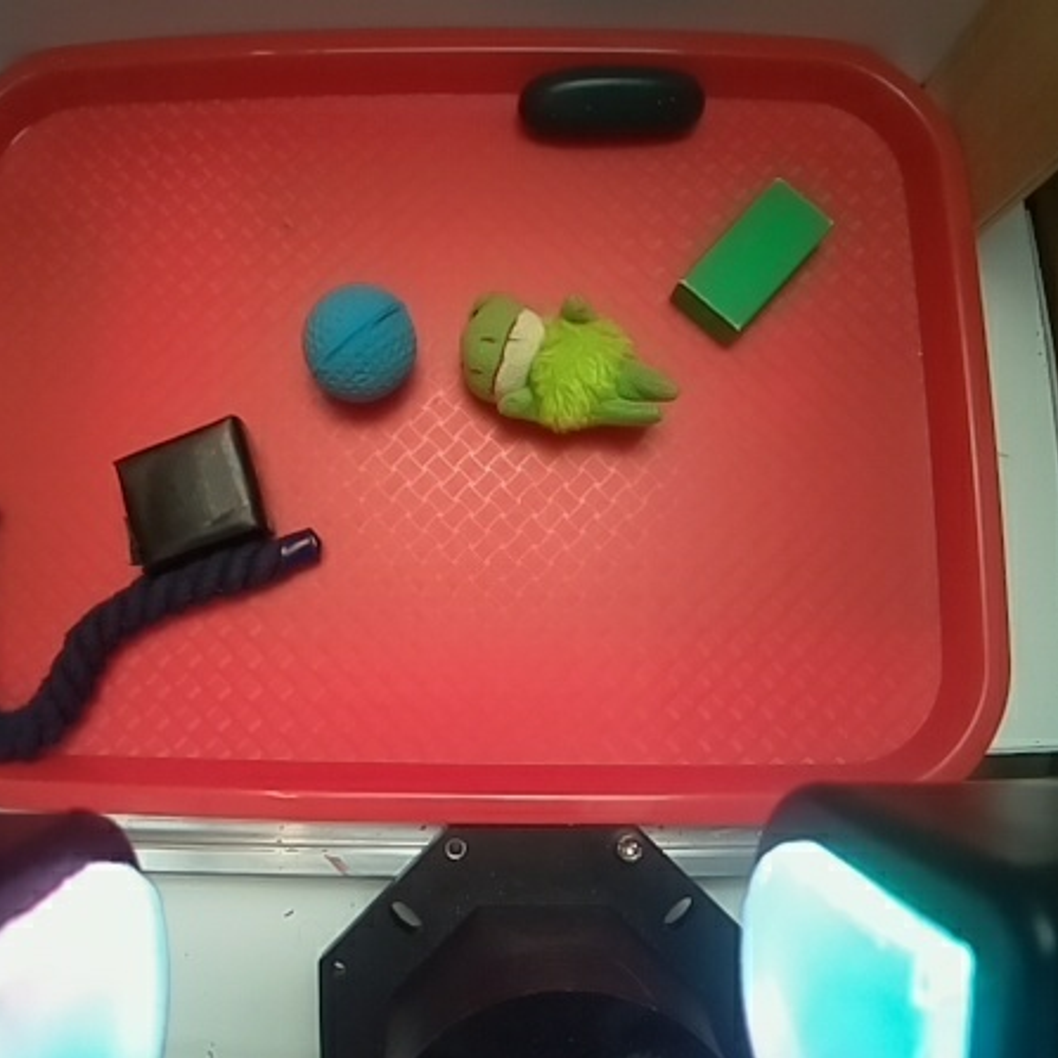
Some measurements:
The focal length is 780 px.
- distance camera to the dark navy oval pebble at (x=611, y=102): 12 inches
- the plush toy at (x=557, y=365) to the dark navy oval pebble at (x=611, y=102) dist: 5 inches
- camera depth of the plush toy at (x=557, y=365): 11 inches
- dist the tray at (x=983, y=476) to the green block at (x=753, y=254): 5 inches
- the dark navy oval pebble at (x=611, y=102) grip opening: 1 inch
- the dark navy oval pebble at (x=611, y=102) long side: 3 inches
